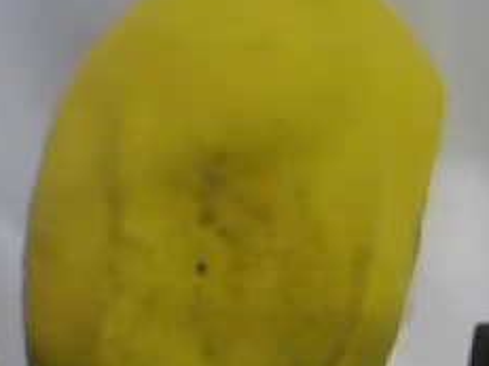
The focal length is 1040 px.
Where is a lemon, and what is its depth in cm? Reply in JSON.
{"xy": [242, 147], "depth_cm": 9.9}
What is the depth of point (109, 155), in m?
0.104
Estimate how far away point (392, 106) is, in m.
0.103
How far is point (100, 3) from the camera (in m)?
0.140
